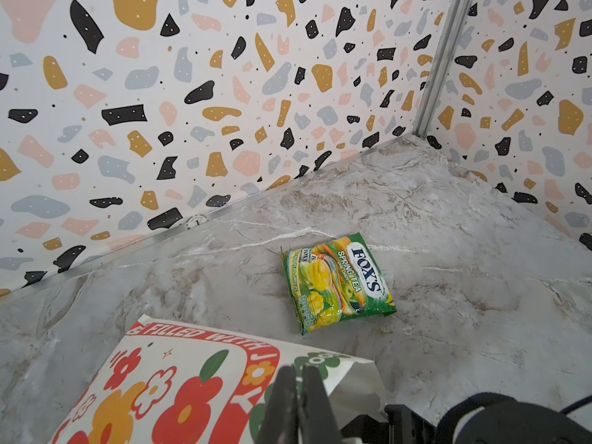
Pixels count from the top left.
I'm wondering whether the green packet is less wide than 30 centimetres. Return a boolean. True
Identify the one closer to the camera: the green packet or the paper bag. The paper bag.
